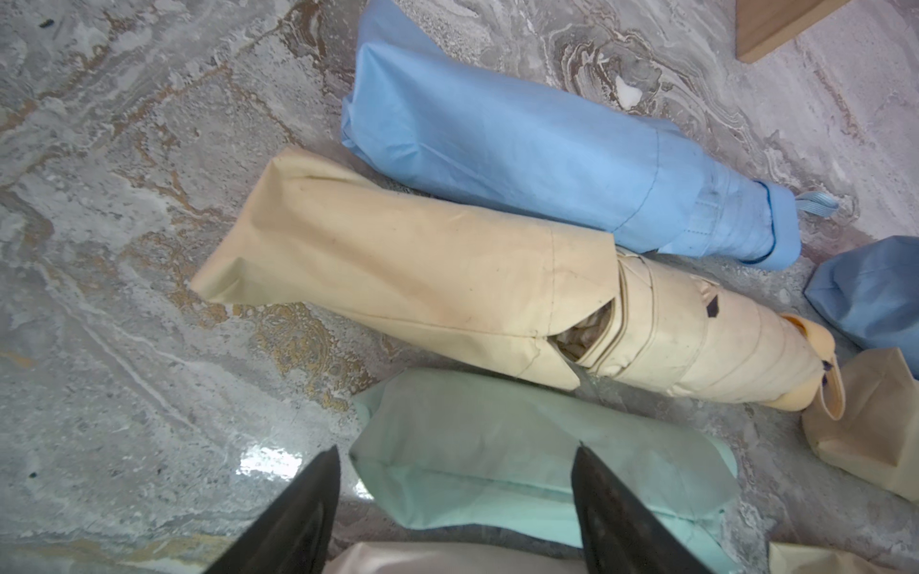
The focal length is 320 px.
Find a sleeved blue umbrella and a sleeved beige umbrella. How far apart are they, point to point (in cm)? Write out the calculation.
Sleeved blue umbrella: pixel (483, 138), depth ≈ 13.1 cm
Sleeved beige umbrella: pixel (521, 295), depth ≈ 13.5 cm
Difference across the image ≈ 6.2 cm
Depth difference = 13.5 − 13.1 = 0.4 cm
Straight-line distance = √(difference across the image² + depth difference²) = √(6.2² + 0.4²) = 6.2 cm
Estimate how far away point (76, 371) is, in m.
0.134
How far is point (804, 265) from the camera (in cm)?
23.9
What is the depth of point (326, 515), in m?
0.088
